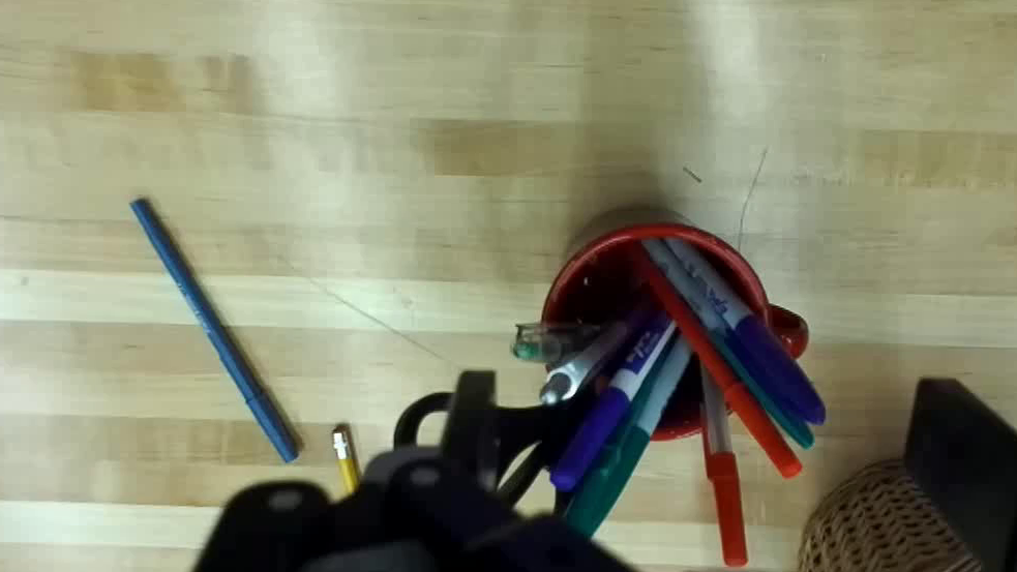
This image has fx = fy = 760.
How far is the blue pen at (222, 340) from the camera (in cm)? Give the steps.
Real span ≈ 15.0 cm
Edges: (134, 200), (296, 459)
Span in the image = √((296 - 134)² + (459 - 200)²) = 305 px
Distance from the camera = focal length · real span / span in the image = 760 · 15.0 / 305 = 37.4 cm
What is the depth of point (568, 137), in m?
0.357
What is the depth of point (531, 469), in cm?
27.1
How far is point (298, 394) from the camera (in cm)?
39.7
